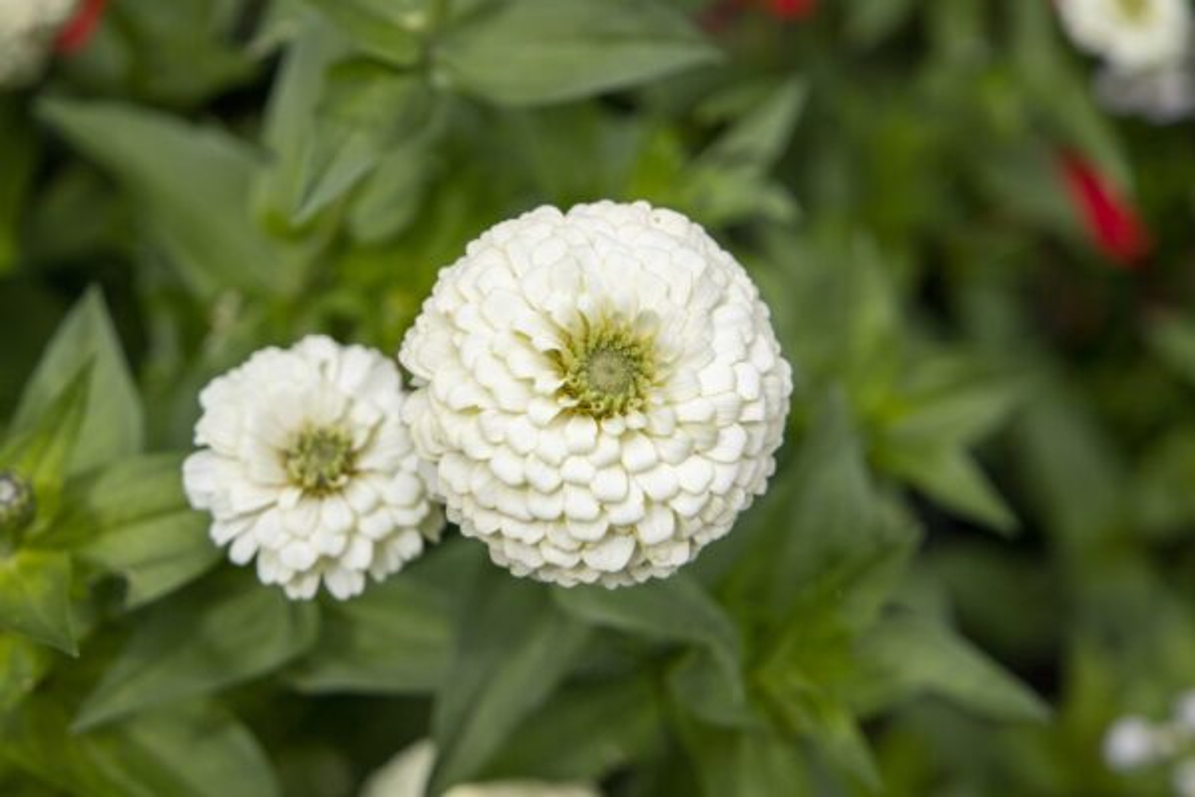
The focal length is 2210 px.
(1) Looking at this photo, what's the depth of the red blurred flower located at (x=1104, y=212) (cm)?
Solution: Roughly 61.7 centimetres.
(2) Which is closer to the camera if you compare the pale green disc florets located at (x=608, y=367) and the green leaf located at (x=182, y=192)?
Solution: The pale green disc florets.
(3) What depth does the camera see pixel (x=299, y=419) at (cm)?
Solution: Roughly 38.4 centimetres.
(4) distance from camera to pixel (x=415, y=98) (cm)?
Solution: Roughly 43.0 centimetres.
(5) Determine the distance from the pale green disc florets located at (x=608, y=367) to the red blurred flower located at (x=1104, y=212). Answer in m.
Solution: Roughly 0.298 metres.
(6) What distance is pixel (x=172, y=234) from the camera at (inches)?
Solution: Roughly 19.2 inches.
